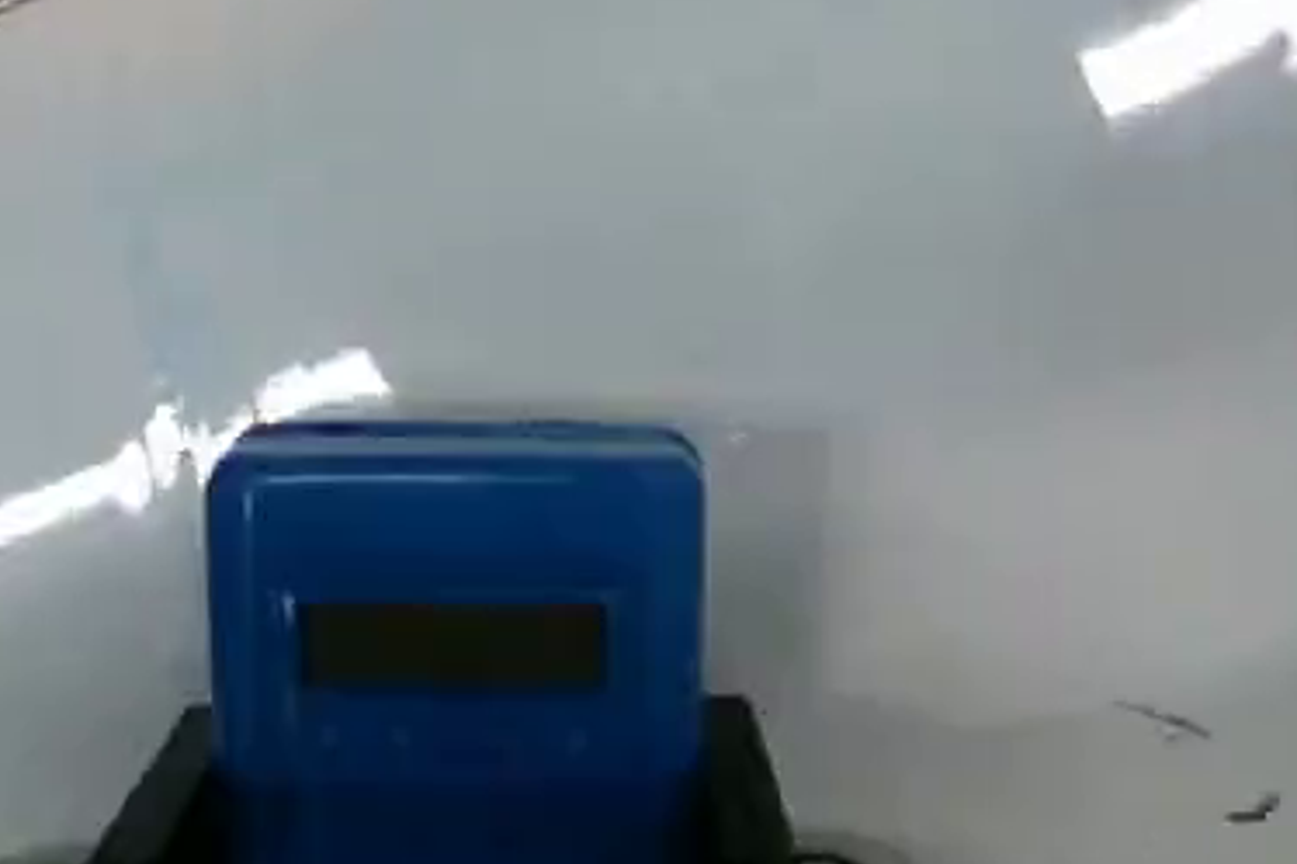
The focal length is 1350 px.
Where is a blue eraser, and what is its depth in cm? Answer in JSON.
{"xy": [456, 640], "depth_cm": 13.1}
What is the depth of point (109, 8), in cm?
18.8
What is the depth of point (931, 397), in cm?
15.8
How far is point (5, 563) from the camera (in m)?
0.19
